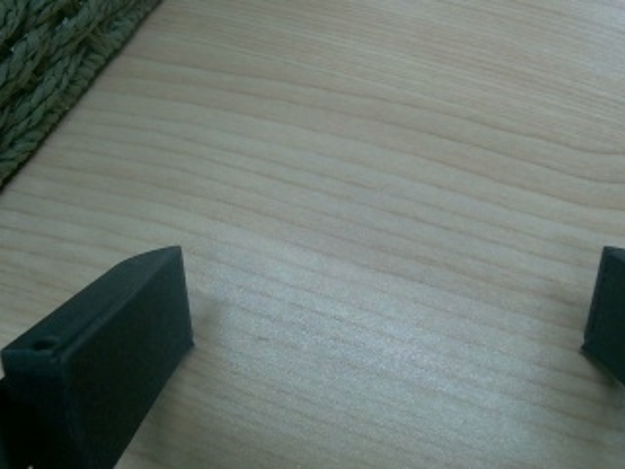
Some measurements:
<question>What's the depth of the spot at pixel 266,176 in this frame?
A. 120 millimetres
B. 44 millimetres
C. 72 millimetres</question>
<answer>A</answer>
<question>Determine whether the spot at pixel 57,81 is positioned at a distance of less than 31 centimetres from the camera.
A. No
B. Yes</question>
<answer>B</answer>
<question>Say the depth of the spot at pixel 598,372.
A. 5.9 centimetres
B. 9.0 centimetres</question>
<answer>B</answer>
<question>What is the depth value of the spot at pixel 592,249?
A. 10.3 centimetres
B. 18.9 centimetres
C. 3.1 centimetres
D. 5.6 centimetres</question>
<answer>A</answer>
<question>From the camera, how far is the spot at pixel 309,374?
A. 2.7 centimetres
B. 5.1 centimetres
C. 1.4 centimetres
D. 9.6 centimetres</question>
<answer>D</answer>
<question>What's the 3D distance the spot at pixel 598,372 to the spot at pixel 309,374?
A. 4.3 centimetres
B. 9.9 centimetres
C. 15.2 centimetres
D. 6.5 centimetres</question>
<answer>D</answer>
